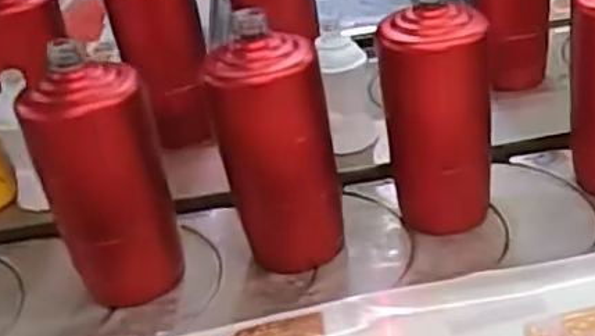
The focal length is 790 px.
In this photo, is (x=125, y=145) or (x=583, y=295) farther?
(x=125, y=145)

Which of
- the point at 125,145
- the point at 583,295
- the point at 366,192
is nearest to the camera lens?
the point at 583,295

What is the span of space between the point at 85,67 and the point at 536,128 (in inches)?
14.84

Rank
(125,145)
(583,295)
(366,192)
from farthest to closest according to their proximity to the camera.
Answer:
(366,192) → (125,145) → (583,295)

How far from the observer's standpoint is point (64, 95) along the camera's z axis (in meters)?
0.548

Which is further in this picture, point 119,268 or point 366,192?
point 366,192

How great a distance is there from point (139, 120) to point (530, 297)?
29.6 centimetres

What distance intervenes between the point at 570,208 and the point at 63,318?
402 millimetres

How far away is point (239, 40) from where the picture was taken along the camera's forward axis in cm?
56.6

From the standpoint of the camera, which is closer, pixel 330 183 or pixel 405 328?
pixel 405 328

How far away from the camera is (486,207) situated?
0.644 meters

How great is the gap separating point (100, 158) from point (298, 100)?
0.465 feet

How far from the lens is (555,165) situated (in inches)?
26.88

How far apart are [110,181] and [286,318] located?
16.6cm

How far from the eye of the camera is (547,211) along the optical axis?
0.632 m

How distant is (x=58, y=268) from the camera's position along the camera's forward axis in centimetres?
67.4

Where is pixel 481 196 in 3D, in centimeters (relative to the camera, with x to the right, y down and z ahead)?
(15.0, 2.3, 63.4)

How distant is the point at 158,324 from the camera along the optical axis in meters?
0.593

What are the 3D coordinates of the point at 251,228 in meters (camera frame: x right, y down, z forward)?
(-0.033, 0.045, 0.607)

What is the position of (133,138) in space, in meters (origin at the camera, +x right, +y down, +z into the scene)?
(-0.113, -0.021, 0.581)

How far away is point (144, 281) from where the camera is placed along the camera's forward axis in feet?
2.037

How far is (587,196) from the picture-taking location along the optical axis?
2.086ft

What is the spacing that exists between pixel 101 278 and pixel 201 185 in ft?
0.555
